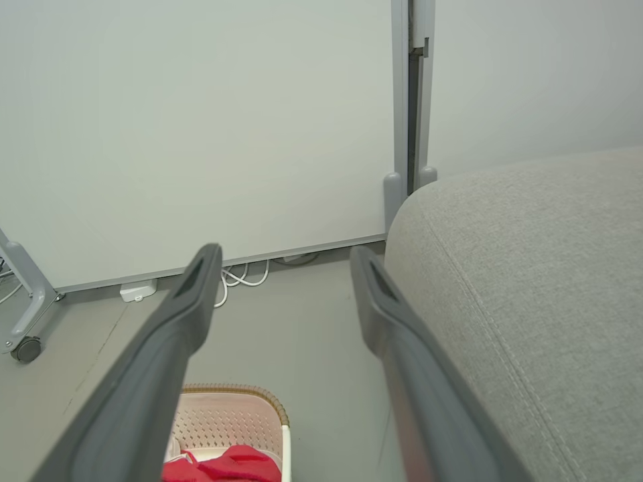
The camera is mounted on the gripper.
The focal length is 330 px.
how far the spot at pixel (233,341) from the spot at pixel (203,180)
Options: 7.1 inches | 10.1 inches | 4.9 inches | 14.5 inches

14.5 inches

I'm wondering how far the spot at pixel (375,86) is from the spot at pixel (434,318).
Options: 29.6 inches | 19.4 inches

19.4 inches

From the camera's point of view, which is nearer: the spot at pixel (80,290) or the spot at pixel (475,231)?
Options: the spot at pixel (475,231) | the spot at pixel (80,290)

the spot at pixel (475,231)

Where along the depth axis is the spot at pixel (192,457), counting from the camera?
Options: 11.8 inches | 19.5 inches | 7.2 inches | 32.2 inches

19.5 inches

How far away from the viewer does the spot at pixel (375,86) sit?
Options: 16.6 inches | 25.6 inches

25.6 inches

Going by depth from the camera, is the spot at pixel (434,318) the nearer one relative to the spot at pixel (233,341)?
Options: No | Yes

Yes

